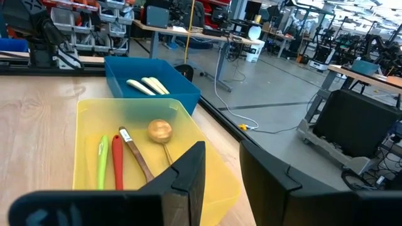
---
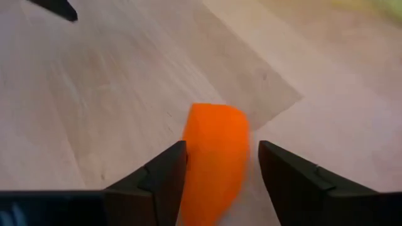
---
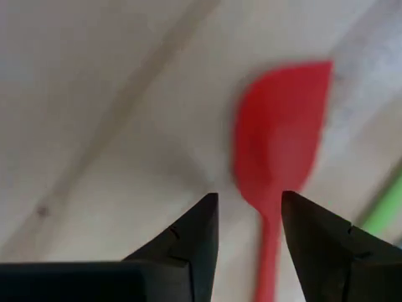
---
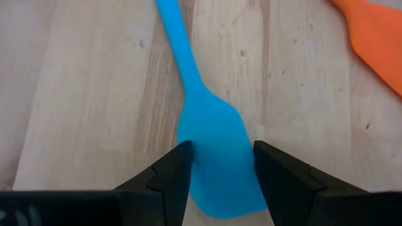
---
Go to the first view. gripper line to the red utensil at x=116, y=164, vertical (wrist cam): down 13.0 centimeters
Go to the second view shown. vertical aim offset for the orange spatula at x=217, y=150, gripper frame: down 0.4 centimeters
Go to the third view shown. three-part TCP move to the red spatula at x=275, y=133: right 1.2 centimeters, up 2.5 centimeters, forward 1.2 centimeters
